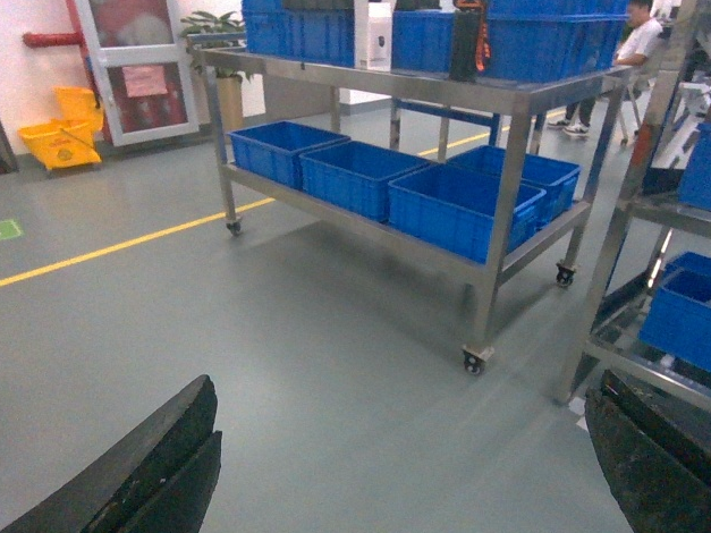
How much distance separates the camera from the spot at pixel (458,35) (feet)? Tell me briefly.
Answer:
Looks like 4 feet.
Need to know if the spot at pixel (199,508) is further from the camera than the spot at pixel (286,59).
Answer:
No.
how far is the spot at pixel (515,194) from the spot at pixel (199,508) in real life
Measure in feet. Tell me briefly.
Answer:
Around 4 feet, point to point.
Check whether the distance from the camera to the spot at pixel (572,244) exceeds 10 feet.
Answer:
No.
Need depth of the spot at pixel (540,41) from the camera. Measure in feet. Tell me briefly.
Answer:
Looks like 4 feet.
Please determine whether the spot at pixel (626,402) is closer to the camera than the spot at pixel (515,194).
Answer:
Yes.
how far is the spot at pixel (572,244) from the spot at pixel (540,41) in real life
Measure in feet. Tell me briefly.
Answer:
Straight line: 3 feet.
